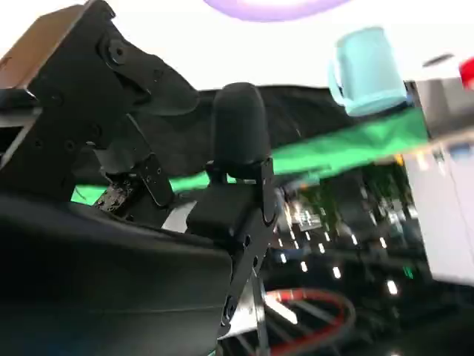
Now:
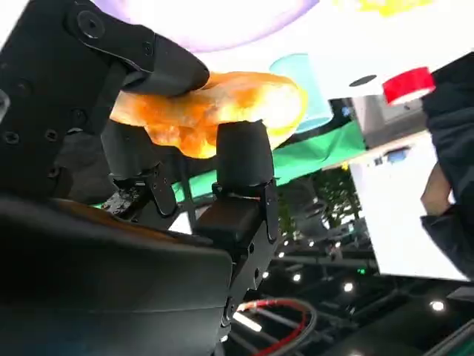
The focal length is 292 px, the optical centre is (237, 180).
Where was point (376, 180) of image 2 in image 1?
[434, 177]
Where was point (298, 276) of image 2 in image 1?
[338, 272]
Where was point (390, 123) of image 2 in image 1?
[456, 113]
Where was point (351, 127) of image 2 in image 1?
[414, 114]
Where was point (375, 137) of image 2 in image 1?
[439, 127]
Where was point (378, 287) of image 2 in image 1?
[426, 291]
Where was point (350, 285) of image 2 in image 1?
[395, 286]
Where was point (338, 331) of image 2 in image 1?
[379, 332]
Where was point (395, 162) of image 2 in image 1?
[460, 159]
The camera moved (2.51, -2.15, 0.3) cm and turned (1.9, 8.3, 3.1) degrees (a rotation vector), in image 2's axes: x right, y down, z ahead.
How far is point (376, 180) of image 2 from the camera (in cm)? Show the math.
In image 1: (434, 177)
Lens distortion: small
Corrected for the turn = (434, 177) rotated by (-1.9, -8.3, -3.1) degrees = (377, 178)
Shift in y = 178 − 180 = -2 px, too small to triangulate
Depth ≈ 250.9 cm
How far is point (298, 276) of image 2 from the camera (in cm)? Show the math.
In image 1: (338, 272)
Lens distortion: small
Corrected for the turn = (338, 272) rotated by (-1.9, -8.3, -3.1) degrees = (298, 275)
Shift in y = 275 − 276 = -1 px, too small to triangulate
Depth ≈ 447.8 cm
